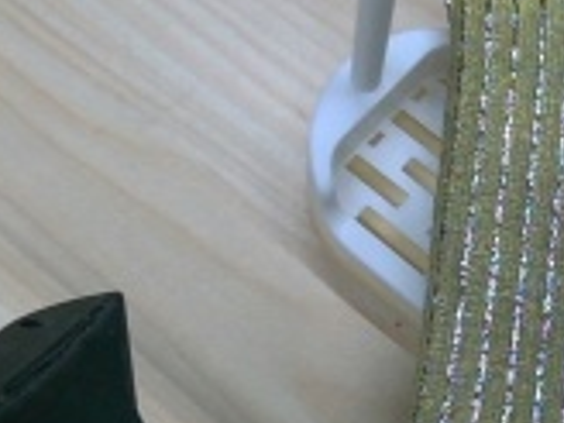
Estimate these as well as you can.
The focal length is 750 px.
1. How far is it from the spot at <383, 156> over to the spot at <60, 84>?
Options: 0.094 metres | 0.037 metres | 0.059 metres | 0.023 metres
0.094 metres
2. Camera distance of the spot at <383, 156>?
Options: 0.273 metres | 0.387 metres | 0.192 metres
0.192 metres
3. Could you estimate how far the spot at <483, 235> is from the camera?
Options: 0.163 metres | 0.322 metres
0.163 metres
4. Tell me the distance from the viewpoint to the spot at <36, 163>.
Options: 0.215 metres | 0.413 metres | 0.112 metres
0.215 metres
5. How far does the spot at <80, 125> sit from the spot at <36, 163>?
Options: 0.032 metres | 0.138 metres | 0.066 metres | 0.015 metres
0.015 metres
